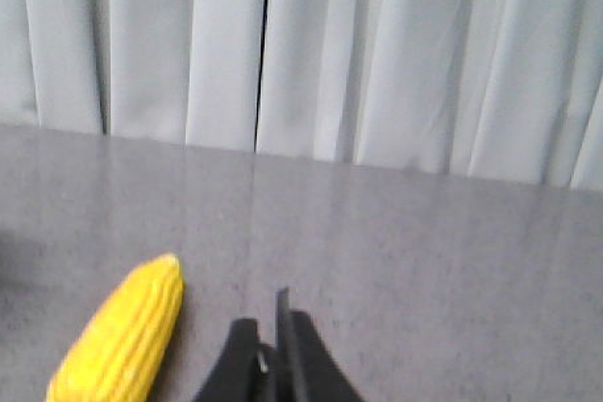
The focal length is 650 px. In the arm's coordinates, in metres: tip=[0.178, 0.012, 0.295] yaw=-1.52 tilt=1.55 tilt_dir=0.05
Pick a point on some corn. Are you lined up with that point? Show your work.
Corn: pixel (99, 388)
Spot straight below the gripper: below the image
Offset right in the image ≈ -0.083 m
Offset up in the image ≈ 0.180 m
Image right, in the arm's axes = (cos(yaw), sin(yaw)) = (cos(-1.52), sin(-1.52)) = (0.051, -0.999)
Image up, in the arm's axes = (-sin(yaw), cos(yaw)) = (0.999, 0.051)
Move = offset right × image right + offset up × image up = -0.083 × (0.051, -0.999) + 0.180 × (0.999, 0.051) = (0.176, 0.092) m
Target = tip + move = (0.178, 0.012) + (0.176, 0.092) = (0.354, 0.104) m
Length of the move = √(0.176² + 0.092²) = 0.199 m
Lined up (within 0.02 m)? 0.199 ≥ 0.02, so no
